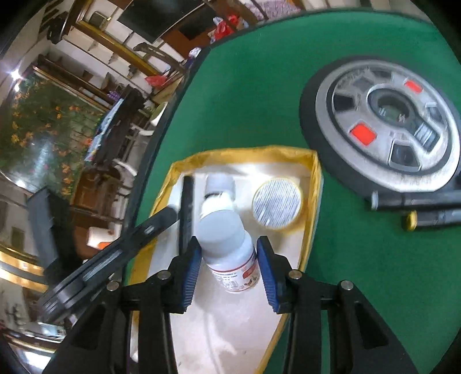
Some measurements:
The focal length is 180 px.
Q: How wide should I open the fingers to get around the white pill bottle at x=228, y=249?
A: Something like 0.033 m.
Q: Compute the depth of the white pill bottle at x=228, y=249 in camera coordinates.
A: Approximately 0.102 m.
